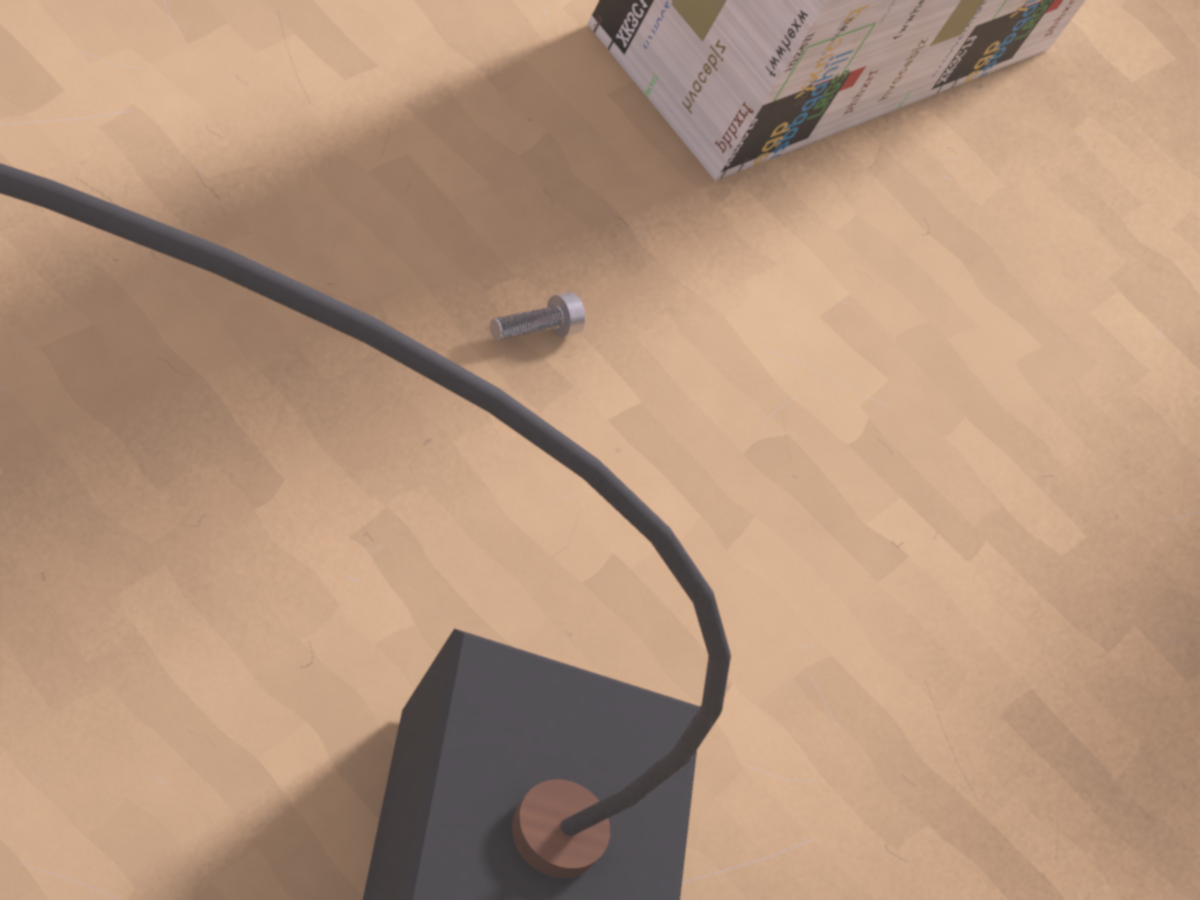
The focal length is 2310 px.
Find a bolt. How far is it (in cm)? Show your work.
Position in the image: (553, 317)
Edge pixels: (490, 329), (584, 311)
Size in pixels = √((584 - 490)² + (329 - 311)²) = 96 px
Real size ≈ 2.6 cm
Distance from the camera = focal length × real size / size in pixels = 2310 × 2.6 / 96 = 62.6 cm
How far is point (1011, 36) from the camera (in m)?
0.72
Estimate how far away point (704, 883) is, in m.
0.54
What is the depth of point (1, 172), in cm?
30.6
